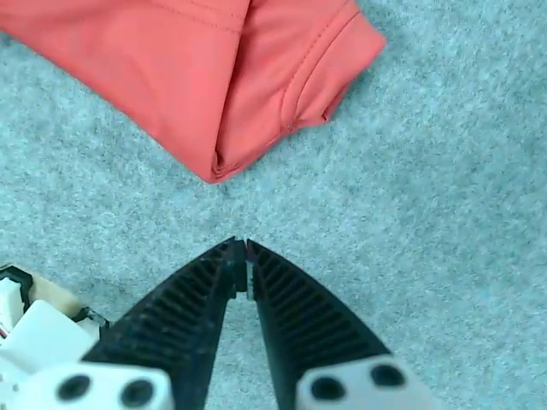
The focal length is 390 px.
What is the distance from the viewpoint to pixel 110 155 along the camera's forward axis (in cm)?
22.0

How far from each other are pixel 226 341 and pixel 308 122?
0.17 metres

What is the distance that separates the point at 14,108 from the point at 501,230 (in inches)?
11.84

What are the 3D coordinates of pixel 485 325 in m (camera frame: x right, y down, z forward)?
(0.159, 0.093, 0.287)

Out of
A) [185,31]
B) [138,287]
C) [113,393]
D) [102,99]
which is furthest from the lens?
[138,287]

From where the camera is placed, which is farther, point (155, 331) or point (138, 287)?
point (138, 287)

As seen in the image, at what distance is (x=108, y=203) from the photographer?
0.23 metres

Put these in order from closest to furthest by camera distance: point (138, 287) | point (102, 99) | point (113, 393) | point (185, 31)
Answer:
point (113, 393) → point (185, 31) → point (102, 99) → point (138, 287)

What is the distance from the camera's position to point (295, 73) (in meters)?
0.18

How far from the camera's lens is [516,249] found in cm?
26.2

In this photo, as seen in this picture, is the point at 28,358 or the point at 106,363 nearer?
the point at 106,363

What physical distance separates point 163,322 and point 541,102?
238 mm

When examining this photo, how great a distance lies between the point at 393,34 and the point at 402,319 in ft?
0.62

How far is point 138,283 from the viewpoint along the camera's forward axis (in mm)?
252

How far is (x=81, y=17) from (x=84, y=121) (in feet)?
0.18

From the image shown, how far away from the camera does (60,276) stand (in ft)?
0.81

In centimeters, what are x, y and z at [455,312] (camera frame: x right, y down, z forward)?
(13.4, 8.1, 28.0)

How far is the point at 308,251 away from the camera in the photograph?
251mm

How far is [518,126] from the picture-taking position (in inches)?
8.93

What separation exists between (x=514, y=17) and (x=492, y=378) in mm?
266

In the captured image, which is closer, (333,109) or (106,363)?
(106,363)

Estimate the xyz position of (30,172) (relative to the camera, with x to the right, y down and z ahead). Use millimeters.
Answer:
(-136, -15, 223)

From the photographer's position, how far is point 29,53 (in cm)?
20.0
